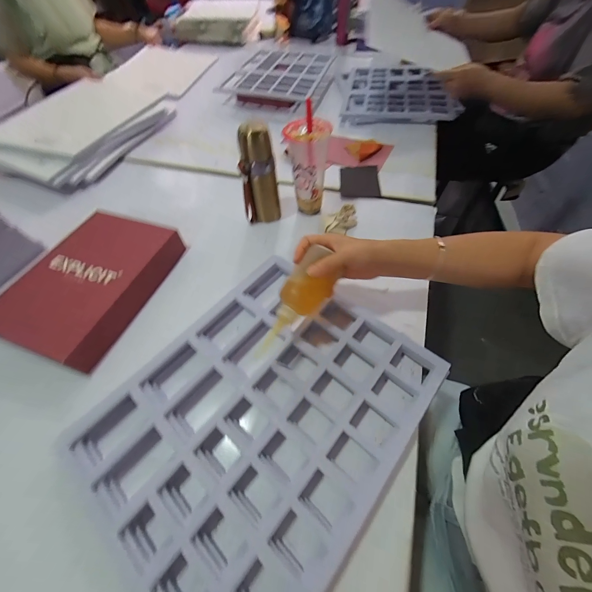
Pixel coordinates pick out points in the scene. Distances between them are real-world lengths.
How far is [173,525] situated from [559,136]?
134.2 centimetres

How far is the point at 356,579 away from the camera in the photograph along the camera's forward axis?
376 millimetres

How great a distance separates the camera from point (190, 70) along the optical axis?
1312mm

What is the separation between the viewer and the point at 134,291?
467mm

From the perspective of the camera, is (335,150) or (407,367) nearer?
(407,367)

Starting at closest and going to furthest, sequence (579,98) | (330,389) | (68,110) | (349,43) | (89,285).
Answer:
(330,389), (89,285), (579,98), (68,110), (349,43)

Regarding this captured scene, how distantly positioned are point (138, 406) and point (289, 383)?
20.9 cm

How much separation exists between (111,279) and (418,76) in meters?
1.22

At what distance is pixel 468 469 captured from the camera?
1.159ft

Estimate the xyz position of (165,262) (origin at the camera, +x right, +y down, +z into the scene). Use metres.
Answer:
(-0.250, -0.065, 0.516)

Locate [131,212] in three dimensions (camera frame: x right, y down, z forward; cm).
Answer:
(-45.5, -23.2, 75.0)

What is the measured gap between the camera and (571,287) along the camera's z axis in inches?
11.16

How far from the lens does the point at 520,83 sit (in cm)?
71.0

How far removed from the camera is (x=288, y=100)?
932mm

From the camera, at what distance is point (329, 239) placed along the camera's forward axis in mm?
387

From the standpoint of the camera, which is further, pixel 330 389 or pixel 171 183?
pixel 171 183

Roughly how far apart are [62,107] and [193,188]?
0.84 metres

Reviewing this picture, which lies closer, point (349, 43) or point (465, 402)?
point (465, 402)

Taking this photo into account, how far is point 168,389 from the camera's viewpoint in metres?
0.41

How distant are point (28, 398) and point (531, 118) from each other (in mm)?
1426

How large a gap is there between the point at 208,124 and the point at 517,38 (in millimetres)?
1193

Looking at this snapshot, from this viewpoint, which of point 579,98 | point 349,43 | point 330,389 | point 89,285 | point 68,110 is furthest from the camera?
point 349,43

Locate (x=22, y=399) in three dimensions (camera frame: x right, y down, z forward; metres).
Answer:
(-0.451, 0.170, 0.446)
